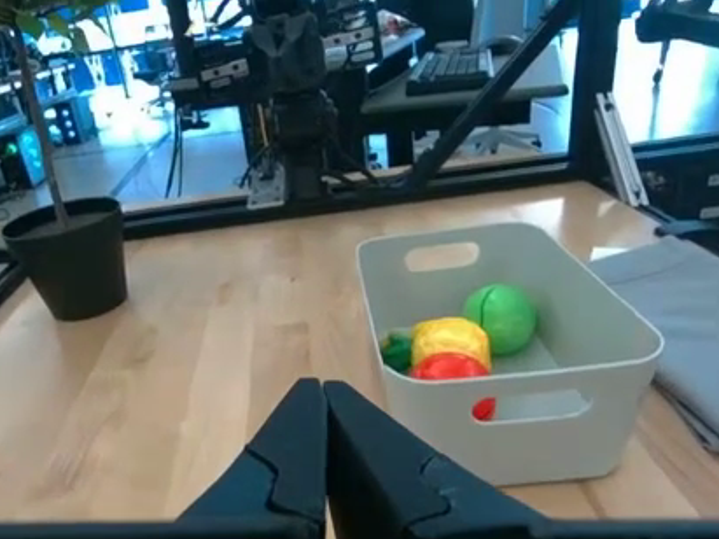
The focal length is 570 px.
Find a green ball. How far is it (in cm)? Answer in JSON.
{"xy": [499, 307], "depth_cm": 39.6}
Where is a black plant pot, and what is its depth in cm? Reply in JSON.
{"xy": [70, 256], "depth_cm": 53.2}
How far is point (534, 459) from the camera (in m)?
0.298
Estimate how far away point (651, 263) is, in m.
0.478
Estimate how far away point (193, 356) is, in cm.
48.9
